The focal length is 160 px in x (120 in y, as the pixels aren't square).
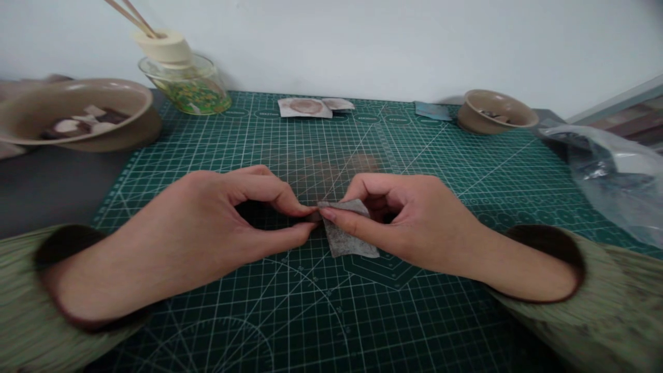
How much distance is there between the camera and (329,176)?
186 millimetres

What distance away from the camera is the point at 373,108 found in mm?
268

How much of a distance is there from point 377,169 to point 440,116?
20.4 cm

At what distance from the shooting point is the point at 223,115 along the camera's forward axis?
0.703 feet

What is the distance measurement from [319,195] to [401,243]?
9.6cm

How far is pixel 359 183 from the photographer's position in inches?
4.96

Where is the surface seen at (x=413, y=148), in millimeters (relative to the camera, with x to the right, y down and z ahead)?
(121, -74, 231)

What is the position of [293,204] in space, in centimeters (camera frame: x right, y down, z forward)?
(-2.7, 1.7, 12.4)

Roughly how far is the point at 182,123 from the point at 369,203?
0.839 ft

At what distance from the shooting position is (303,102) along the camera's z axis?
0.785 feet

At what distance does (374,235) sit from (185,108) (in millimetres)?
281

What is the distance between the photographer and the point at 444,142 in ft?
0.808

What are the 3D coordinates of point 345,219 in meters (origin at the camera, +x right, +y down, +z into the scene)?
(0.013, 0.033, 0.123)

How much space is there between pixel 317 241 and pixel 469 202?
189mm

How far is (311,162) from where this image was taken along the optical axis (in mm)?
195

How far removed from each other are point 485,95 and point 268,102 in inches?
13.06

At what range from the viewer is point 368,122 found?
9.72 inches

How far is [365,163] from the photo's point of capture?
0.204 metres
